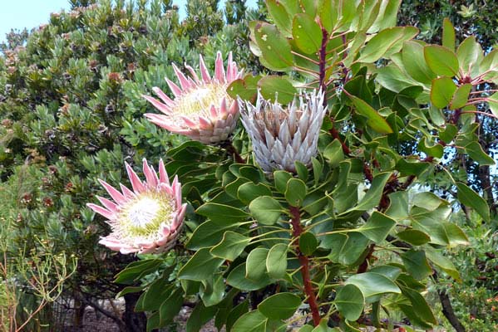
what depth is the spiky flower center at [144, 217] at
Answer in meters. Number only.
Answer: 1.48
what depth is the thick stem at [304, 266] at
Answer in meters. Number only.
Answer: 1.41
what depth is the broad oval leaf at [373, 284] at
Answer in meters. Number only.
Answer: 1.36
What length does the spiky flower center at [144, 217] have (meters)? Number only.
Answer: 0.12
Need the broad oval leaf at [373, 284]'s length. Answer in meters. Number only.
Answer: 0.09
